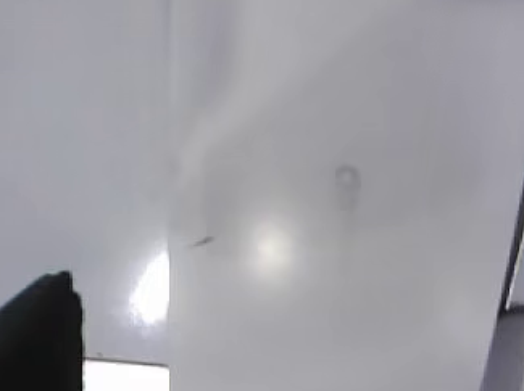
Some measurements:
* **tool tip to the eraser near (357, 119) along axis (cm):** 2.4
